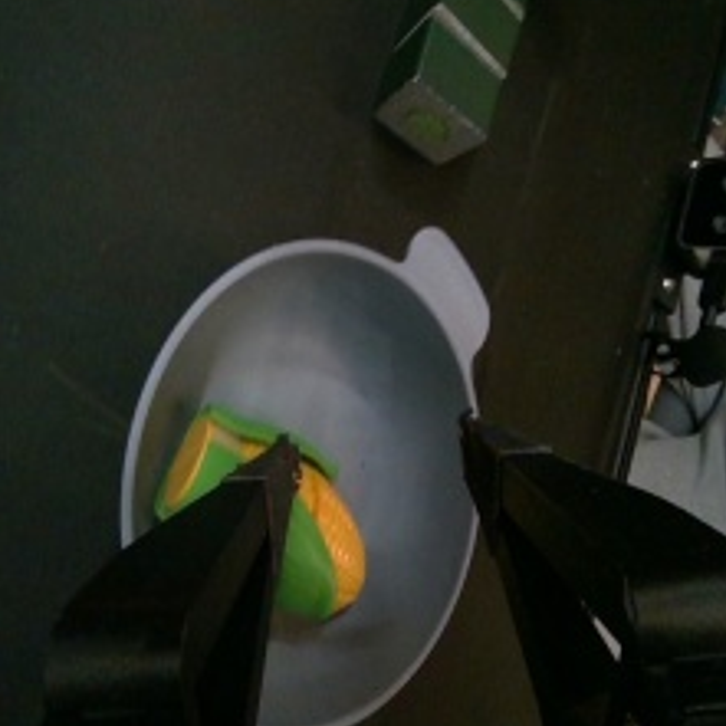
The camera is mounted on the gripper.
point (x=652, y=609) camera range: 2.8in
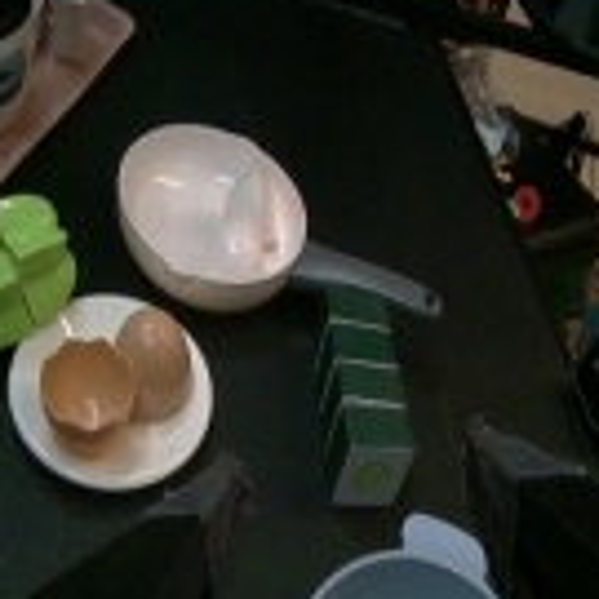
point (x=312, y=312) camera range: 17.0in
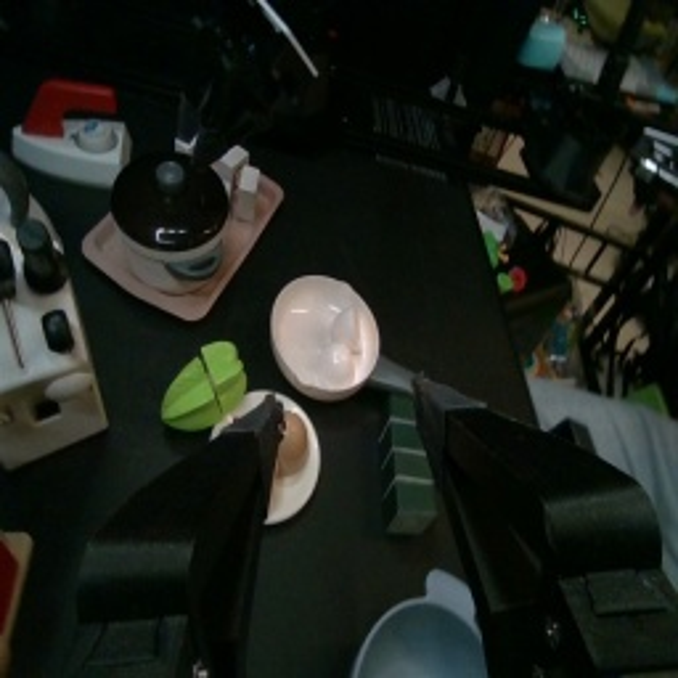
point (x=438, y=560) camera range: 14.5in
